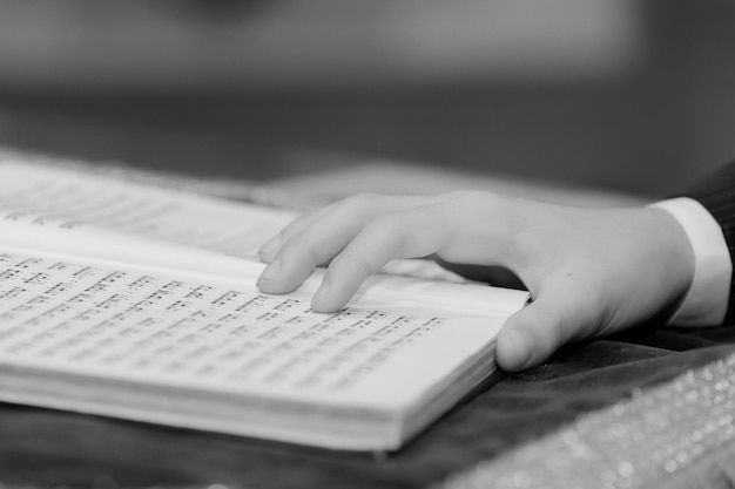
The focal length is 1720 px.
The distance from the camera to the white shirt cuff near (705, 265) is 27.5 inches.
